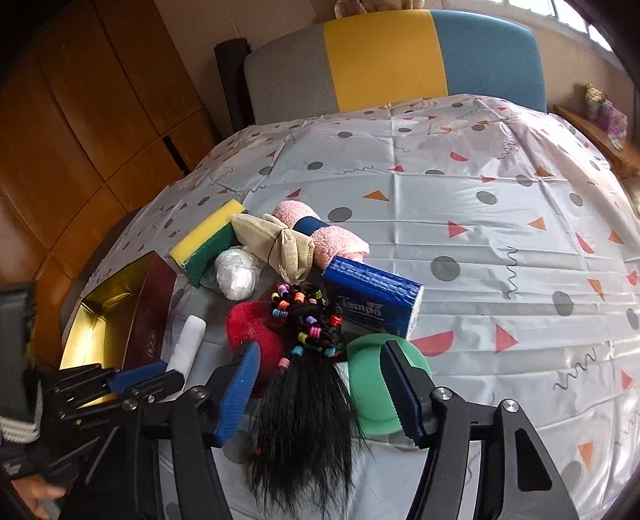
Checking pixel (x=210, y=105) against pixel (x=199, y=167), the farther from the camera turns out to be pixel (x=210, y=105).
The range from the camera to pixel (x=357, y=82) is 24.1 inches.
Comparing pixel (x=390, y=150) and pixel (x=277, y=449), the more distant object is pixel (x=390, y=150).
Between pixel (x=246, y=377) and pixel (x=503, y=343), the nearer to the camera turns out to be pixel (x=246, y=377).
